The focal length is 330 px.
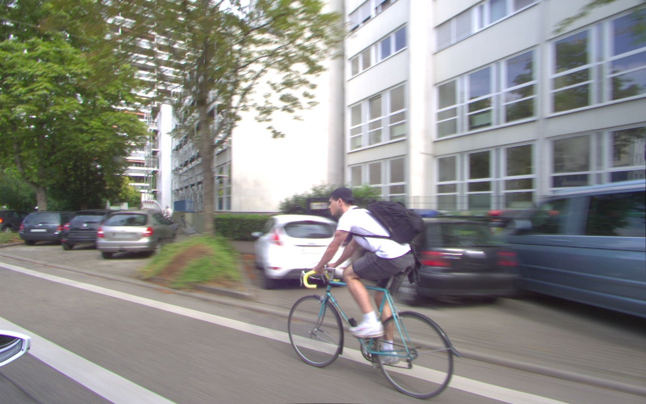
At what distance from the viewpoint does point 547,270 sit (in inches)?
212

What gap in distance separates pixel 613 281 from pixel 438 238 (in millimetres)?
3495

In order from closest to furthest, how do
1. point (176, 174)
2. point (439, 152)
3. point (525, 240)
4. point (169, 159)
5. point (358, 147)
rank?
1. point (525, 240)
2. point (439, 152)
3. point (358, 147)
4. point (176, 174)
5. point (169, 159)

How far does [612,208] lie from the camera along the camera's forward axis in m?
4.43

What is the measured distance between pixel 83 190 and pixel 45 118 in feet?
35.7

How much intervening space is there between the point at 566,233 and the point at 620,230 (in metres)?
0.83

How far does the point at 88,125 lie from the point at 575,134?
72.8ft

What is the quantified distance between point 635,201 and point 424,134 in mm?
13540

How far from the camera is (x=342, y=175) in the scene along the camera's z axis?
23277 mm

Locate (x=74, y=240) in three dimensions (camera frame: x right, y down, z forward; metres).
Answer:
(-9.37, 1.18, 12.43)

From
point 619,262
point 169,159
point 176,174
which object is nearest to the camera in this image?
point 619,262

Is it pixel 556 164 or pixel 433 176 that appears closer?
pixel 556 164

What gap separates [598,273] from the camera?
456 cm

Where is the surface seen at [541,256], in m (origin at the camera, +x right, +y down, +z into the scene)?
(3.64, 0.78, 5.51)

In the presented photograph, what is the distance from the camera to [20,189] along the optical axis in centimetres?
3144

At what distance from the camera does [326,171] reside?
22.6 meters

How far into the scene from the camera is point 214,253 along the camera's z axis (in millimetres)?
7106

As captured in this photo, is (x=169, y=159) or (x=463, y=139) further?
(x=169, y=159)

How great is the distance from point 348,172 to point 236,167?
277 inches

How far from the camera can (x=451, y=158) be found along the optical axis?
60.7 ft

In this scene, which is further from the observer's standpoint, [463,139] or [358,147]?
[358,147]

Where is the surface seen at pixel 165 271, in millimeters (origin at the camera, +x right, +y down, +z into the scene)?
(-3391, 1308, 7084)

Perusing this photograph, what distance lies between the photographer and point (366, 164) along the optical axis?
19927 millimetres
